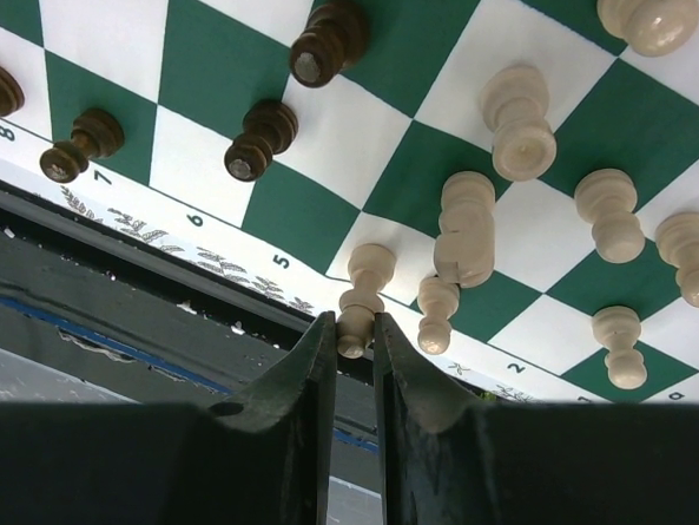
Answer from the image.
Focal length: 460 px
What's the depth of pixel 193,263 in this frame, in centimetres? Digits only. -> 20
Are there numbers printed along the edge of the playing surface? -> Yes, there are.
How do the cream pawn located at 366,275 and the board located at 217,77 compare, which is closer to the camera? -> board
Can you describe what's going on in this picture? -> A dark gripper reaches toward a pale chess piece near the edge of a green and white chessboard holding light and dark pieces.
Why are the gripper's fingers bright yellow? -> They aren't yellow; they're dark grey or black.
